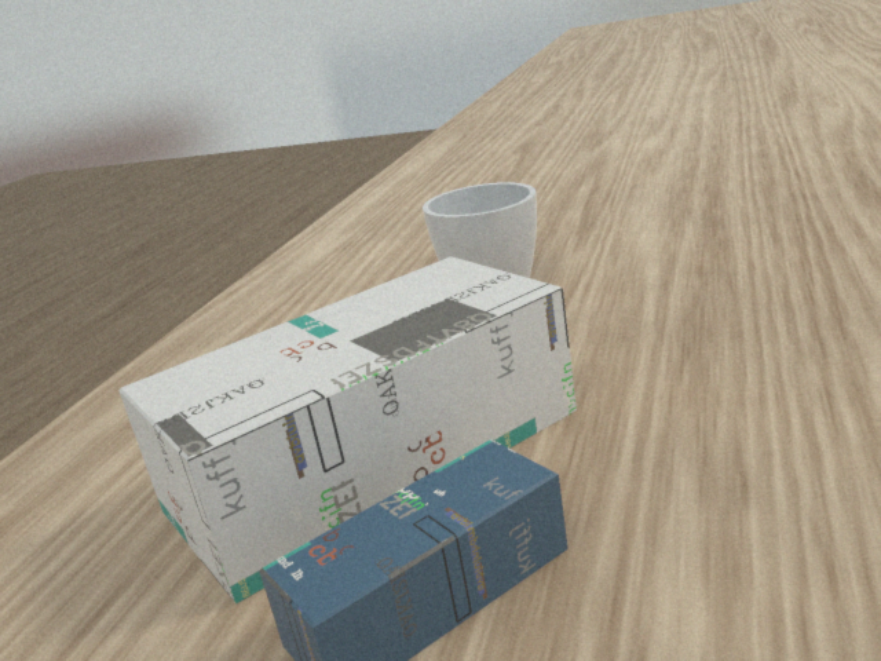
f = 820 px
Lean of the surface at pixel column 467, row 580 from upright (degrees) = 0
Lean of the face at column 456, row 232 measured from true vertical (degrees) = 4
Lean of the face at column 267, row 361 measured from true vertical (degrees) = 90
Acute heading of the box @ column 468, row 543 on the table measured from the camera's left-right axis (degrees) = 37
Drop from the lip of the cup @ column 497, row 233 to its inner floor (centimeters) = 4.7
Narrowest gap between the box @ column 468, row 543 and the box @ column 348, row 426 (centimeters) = 2.5
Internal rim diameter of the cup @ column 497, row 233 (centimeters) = 5.2
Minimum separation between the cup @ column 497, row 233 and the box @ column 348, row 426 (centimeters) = 5.7
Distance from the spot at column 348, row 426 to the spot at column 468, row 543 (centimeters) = 5.6
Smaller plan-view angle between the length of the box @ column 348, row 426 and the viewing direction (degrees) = 58
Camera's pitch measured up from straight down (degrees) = 67
